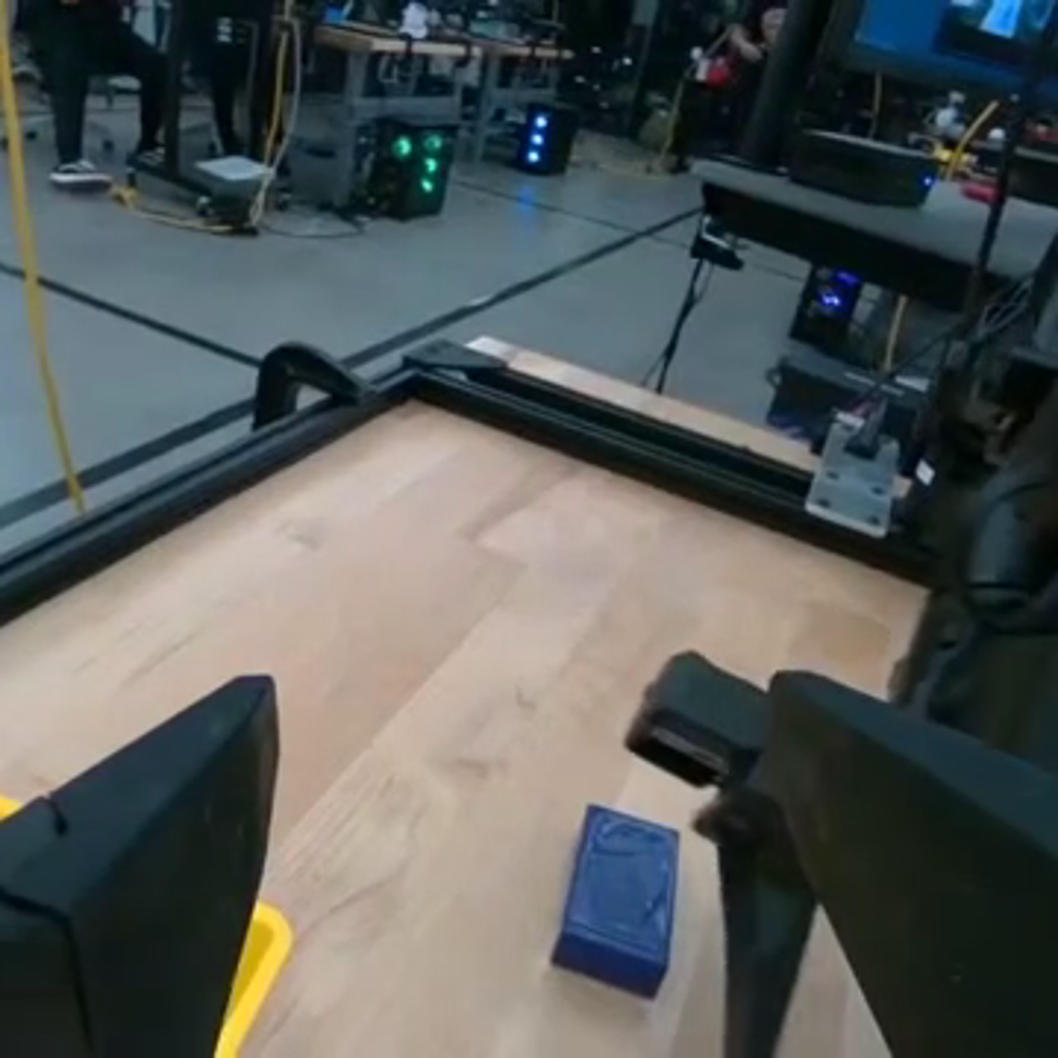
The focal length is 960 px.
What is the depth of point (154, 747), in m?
0.085
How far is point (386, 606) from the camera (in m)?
0.458
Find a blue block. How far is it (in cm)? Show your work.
Location: (621, 891)
Endpoints: (606, 982), (642, 821)
Size in the image = √((642 - 606)² + (982 - 821)²) = 165 px
True size ≈ 5.8 cm
Depth = focal length × true size / size in the image = 960 × 5.8 / 165 = 33.7 cm
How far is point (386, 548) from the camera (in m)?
0.504
